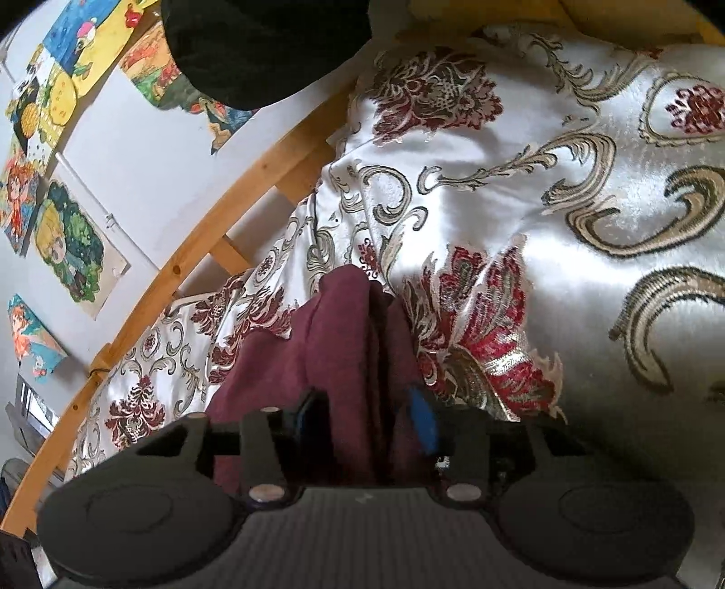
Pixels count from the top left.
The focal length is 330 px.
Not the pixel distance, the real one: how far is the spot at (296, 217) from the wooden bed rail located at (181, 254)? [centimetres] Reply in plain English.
A string stretched from the spot at (296, 217) to the wooden bed rail located at (181, 254) would measure 27.9 centimeters.
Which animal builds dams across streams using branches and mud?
The beaver
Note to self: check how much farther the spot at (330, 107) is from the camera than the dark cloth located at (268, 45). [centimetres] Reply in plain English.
Seen from the camera, the spot at (330, 107) lies further off than the dark cloth located at (268, 45) by about 24.6 centimeters.
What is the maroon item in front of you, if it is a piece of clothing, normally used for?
Being worn on the body
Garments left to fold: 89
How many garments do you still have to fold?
I still have 89 garments to fold.
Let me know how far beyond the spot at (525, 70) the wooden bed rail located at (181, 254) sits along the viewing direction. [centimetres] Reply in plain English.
Taking the spot at (525, 70) as the reference, the wooden bed rail located at (181, 254) is farther away by 39.9 centimeters.
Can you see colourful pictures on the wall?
Yes
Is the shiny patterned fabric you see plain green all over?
No, it isn't
